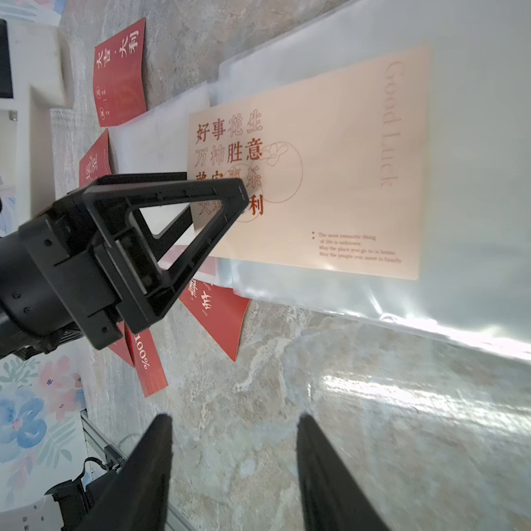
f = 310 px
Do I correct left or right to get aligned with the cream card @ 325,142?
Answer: Right
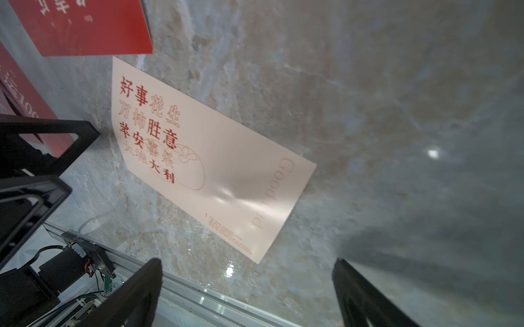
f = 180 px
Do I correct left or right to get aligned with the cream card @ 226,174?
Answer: Left
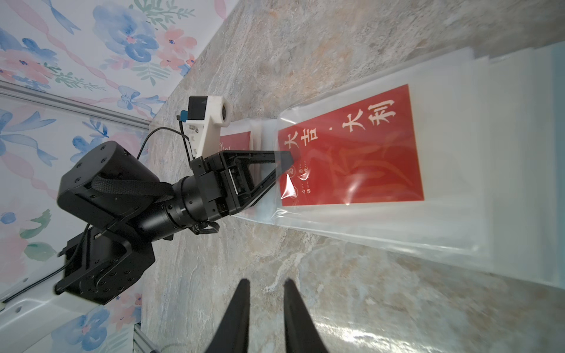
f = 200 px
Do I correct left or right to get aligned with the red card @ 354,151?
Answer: Right
